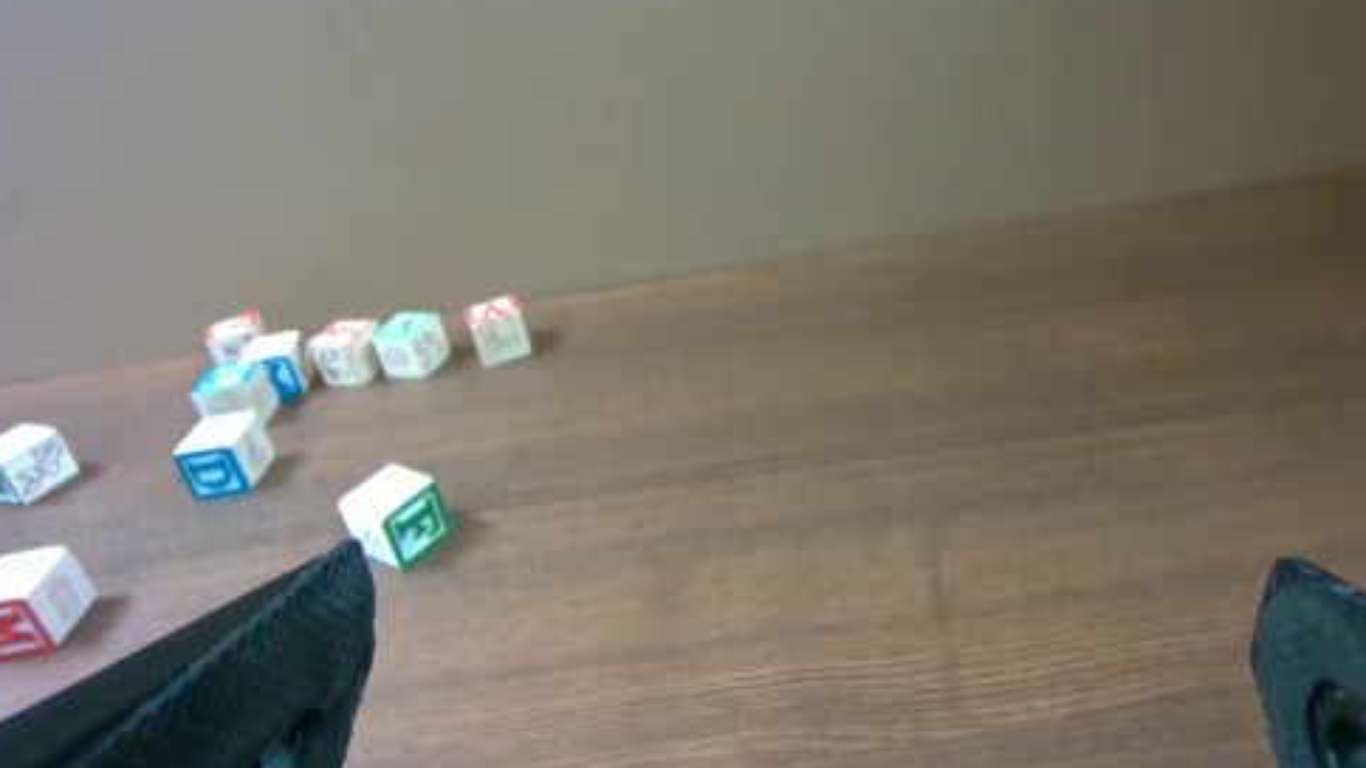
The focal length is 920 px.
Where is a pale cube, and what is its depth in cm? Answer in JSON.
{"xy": [23, 464], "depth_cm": 47.9}
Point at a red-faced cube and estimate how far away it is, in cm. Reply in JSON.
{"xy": [18, 608], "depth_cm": 37.0}
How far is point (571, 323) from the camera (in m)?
0.586
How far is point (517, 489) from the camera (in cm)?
43.5
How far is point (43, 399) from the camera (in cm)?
59.1
